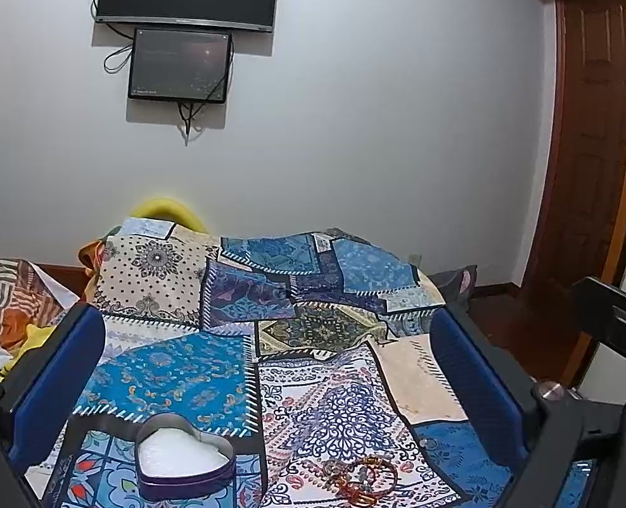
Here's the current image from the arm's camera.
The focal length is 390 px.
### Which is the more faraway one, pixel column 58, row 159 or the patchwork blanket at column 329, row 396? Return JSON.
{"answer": "pixel column 58, row 159"}

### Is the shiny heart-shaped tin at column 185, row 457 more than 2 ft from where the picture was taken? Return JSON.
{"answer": false}

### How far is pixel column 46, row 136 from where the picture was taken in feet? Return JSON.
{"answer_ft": 4.3}

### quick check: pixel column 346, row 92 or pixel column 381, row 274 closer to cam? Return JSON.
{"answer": "pixel column 381, row 274"}

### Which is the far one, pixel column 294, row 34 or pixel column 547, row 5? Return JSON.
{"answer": "pixel column 547, row 5"}

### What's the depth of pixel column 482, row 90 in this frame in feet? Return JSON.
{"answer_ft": 6.0}

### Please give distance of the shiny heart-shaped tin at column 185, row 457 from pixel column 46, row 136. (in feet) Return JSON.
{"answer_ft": 5.1}

